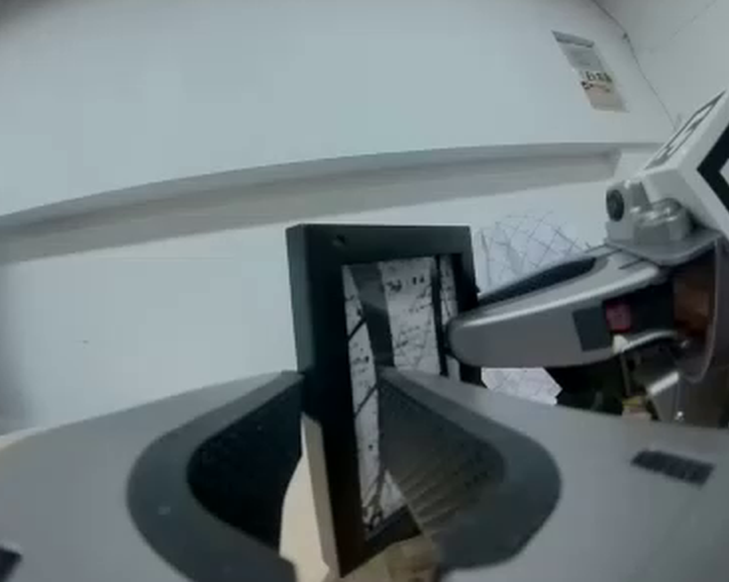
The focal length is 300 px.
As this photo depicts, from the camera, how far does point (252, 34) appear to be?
2.815ft

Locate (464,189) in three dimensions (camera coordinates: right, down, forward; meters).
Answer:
(0.420, -0.408, 1.158)

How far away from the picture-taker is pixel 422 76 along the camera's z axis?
0.99 meters

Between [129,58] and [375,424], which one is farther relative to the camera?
[129,58]

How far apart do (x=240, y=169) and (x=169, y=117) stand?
357 mm

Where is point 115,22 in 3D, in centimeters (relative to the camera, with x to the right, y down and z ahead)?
(-112.7, -116.5, 73.1)

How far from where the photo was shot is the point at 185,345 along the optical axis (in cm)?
96.6

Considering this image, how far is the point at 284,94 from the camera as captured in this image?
0.89 meters

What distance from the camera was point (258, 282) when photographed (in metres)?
1.02

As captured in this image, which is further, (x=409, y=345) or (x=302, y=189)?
(x=302, y=189)

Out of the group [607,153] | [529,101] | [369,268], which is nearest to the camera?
[369,268]

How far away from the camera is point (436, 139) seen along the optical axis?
0.99m

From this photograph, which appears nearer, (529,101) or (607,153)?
(529,101)

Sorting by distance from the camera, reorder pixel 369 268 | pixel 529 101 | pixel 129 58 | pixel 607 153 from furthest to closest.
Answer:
pixel 607 153 > pixel 529 101 > pixel 129 58 > pixel 369 268

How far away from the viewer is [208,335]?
3.224 ft

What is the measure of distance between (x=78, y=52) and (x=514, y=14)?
7.314 feet

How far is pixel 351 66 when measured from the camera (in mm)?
934

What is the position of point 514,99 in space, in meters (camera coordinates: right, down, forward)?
(0.680, -0.802, 1.073)

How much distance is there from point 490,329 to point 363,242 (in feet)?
0.23

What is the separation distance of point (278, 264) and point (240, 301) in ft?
0.62

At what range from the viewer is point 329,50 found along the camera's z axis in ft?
3.01

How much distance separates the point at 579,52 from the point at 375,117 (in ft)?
4.77

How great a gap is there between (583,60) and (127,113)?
7.586 feet
